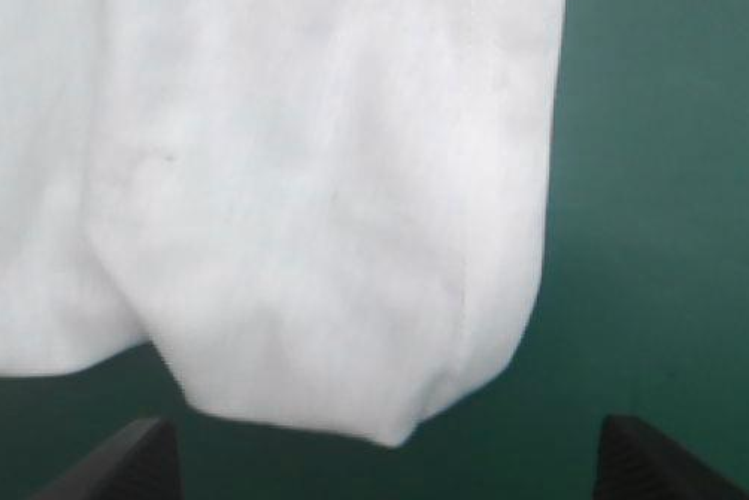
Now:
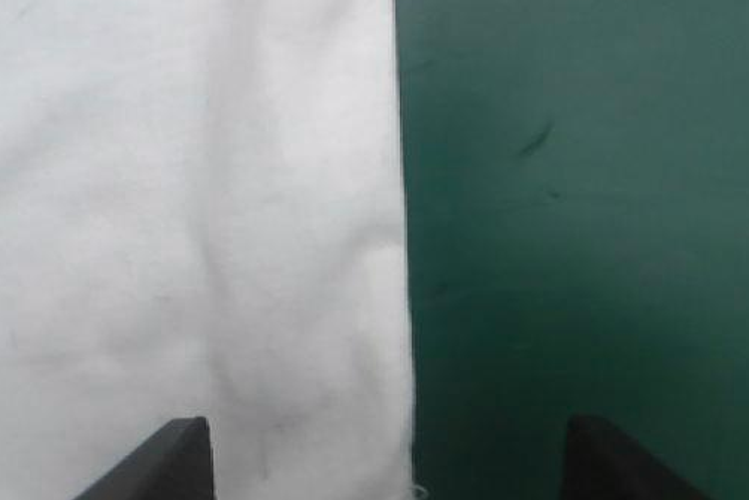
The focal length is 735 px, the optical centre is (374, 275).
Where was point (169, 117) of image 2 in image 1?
[226, 157]
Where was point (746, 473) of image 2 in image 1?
[662, 426]
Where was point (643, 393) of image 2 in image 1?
[584, 364]
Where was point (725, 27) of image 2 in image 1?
[640, 91]
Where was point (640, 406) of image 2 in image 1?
[582, 375]
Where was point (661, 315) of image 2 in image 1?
[596, 305]
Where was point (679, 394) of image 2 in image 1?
[611, 365]
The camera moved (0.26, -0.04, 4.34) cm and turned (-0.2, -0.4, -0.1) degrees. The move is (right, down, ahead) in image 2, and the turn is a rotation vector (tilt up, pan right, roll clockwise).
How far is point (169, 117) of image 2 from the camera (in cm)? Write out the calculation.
Same point in image 1: (226, 157)
Lens distortion: small
With the camera's turn undone = (226, 157) rotated by (0.2, 0.4, 0.1) degrees = (231, 154)
Shift in x = 231 - 169 = 62 px
Pixels from centre = 231 - 374 = -143 px
Depth = (focal length * move right - pixels from centre * move ahead) / shift = (735 * 0.26 - (-143) * 4.34) / 62 = (191.1 - (-620.62)) / 62 = 811.72 / 62 = 13.1 cm
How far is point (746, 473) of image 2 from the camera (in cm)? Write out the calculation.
Same point in image 1: (662, 426)
Lens distortion: small
With the camera's turn undone = (662, 426) rotated by (0.2, 0.4, 0.1) degrees = (667, 424)
Shift in x = 667 - 746 = -79 px
Pixels from centre = 667 - 374 = 293 px
Depth = (focal length * move right - pixels from centre * move ahead) / shift = (735 * 0.26 - 293 * 4.34) / (-79) = (191.1 - 1271.62) / (-79) = -1080.52 / (-79) = 13.7 cm
